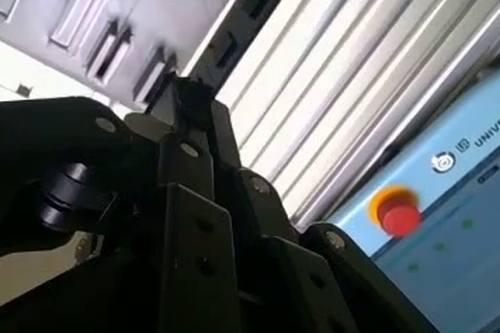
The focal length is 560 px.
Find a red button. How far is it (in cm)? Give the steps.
Position in the image: (398, 214)
Edge pixels: (379, 221), (418, 210)
Span in pixels = sqrt((418 - 379)^2 + (221 - 210)^2) = 41 px
Actual span ≈ 2.8 cm
Depth = focal length * actual span / span in pixels = 560 * 2.8 / 41 = 38.2 cm
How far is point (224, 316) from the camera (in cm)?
7.4
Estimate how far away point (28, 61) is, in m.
0.382
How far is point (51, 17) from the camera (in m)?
0.359
